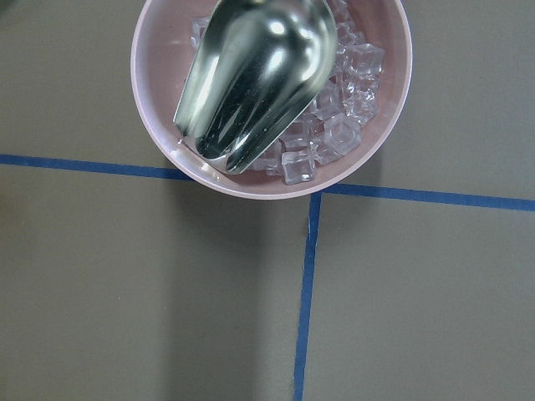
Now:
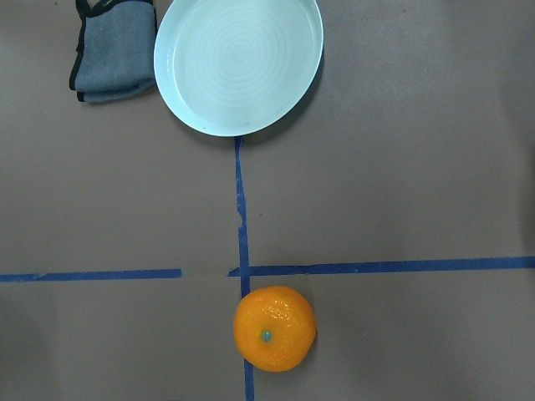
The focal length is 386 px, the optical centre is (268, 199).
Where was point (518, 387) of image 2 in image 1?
[135, 278]
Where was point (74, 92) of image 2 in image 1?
out of view
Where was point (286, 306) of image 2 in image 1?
out of view
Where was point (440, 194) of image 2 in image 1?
[108, 103]
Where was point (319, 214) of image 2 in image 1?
[2, 106]
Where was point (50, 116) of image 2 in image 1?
out of view
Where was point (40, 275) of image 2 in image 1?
out of view
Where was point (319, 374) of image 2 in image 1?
out of view
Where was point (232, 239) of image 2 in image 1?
out of view
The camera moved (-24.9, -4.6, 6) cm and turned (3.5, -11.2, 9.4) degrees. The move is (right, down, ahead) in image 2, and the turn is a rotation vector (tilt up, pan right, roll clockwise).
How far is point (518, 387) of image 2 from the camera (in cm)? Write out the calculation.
Same point in image 1: (135, 278)
Lens distortion: small
With the camera's turn undone = (135, 278) rotated by (-3.5, 11.2, -9.4) degrees = (229, 313)
Disparity in x = 229 - 518 = -289 px
Pixels from centre = 229 - 268 = -39 px
Depth = (focal length * move right - pixels from centre * move ahead) / disparity = (386 * (-24.9) - (-39) * 6) / (-289) = (-9611.4 - (-234)) / (-289) = -9377.4 / (-289) = 32.4 cm
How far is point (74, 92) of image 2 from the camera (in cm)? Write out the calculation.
Same point in image 1: out of view, so can't triangulate
Depth ≈ 47.7 cm
